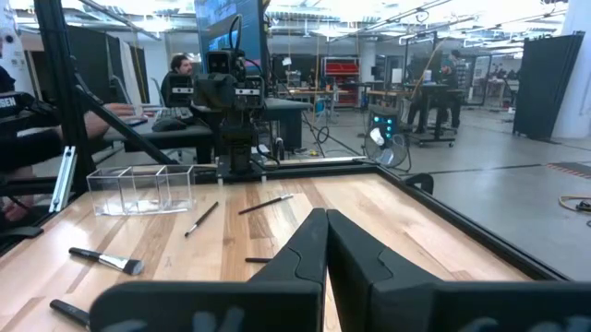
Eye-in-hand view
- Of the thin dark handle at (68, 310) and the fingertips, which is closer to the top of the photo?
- the fingertips
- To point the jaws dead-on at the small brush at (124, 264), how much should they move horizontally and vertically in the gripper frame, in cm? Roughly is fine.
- left: 25 centimeters and down: 21 centimeters
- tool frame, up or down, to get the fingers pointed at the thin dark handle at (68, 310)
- down
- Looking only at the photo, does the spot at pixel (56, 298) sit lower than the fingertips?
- yes
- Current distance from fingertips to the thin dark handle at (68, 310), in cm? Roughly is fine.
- around 36 centimeters
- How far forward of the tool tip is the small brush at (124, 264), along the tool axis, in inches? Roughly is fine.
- around 9 inches
